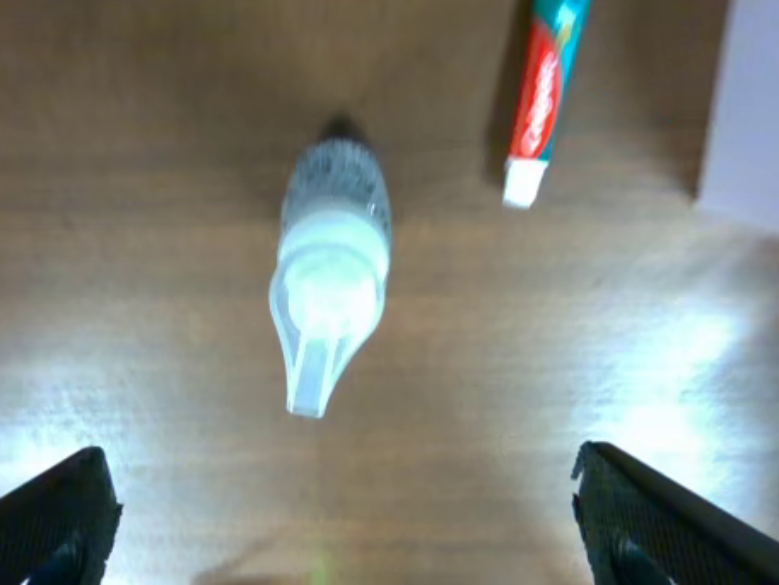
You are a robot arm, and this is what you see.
In this image, the toothpaste tube @ (530, 158) sits on the gripper's right.
The straight-line distance between the gripper tips and the bottle @ (328, 283) is 9 centimeters.
Counting only the direction the gripper points, the toothpaste tube @ (530, 158) is ahead of the jaw tips by 22 centimeters.
